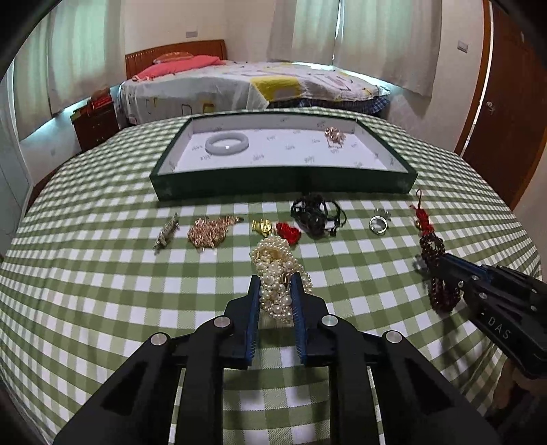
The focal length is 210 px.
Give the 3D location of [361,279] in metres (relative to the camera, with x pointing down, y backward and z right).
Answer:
(0.042, -0.164, 0.071)

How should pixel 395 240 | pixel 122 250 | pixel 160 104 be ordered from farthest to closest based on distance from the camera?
pixel 160 104
pixel 395 240
pixel 122 250

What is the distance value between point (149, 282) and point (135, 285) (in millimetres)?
15

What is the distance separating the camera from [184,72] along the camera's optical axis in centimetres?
132.0

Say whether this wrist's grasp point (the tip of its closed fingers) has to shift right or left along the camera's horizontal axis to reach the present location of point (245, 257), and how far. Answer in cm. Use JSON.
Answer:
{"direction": "left", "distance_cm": 2.6}

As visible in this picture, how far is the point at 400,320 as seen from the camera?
136mm

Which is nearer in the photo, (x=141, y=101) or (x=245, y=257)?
(x=245, y=257)

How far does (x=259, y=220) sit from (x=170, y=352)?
15.2 cm

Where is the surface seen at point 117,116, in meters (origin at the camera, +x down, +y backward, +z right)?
(-1.200, -1.515, -1.703)

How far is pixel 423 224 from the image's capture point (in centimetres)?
20.3

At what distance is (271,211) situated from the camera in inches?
8.45

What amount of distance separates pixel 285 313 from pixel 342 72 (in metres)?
1.976

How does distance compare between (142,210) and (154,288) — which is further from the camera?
(142,210)

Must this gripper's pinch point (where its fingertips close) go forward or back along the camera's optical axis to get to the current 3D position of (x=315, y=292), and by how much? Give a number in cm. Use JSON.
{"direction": "forward", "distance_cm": 2.4}

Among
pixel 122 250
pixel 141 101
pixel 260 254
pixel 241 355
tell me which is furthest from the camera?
pixel 141 101

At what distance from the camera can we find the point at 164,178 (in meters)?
0.194

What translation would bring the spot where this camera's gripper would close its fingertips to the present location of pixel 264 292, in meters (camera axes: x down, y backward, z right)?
(0.003, 0.009, -0.007)

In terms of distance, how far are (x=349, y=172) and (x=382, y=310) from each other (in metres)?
0.149

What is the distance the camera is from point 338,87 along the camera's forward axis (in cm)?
91.1

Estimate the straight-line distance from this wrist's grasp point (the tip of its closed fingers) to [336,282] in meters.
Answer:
0.058

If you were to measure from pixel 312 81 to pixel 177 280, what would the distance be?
87.3cm

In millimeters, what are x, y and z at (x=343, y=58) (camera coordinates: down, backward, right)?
(-1487, -1310, 580)

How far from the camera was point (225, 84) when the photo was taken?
0.568 metres

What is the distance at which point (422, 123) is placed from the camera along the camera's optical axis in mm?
1274

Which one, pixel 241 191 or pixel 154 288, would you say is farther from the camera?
pixel 241 191

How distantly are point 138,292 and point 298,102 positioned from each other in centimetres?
77.2

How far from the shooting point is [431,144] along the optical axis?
1.534 ft
